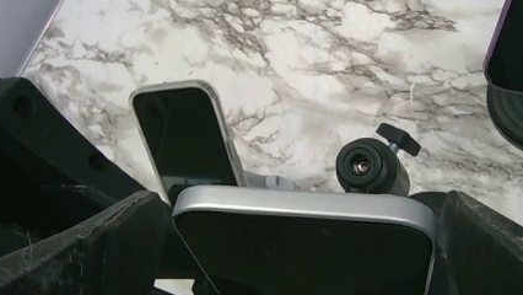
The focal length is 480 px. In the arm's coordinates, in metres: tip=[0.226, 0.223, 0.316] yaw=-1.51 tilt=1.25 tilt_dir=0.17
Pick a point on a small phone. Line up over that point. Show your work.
Small phone: at (181, 116)
Spot straight below the gripper: (300, 204)
Error right in the picture ≈ -0.152 m
Error up in the picture ≈ 0.112 m
Picture right, in the arm's axes = (cos(yaw), sin(yaw)) = (cos(-1.51), sin(-1.51)) = (0.061, -0.998)
Picture up, in the arm's axes = (-sin(yaw), cos(yaw)) = (0.998, 0.061)
Move = error right × picture right + error up × picture up = -0.152 × (0.061, -0.998) + 0.112 × (0.998, 0.061) = (0.103, 0.159) m
New position = tip + move = (0.226, 0.223) + (0.103, 0.159) = (0.329, 0.382) m
Length of the move = √(0.103² + 0.159²) = 0.189 m
Lined up already (within 0.02 m)? 0.189 ≥ 0.02, so no
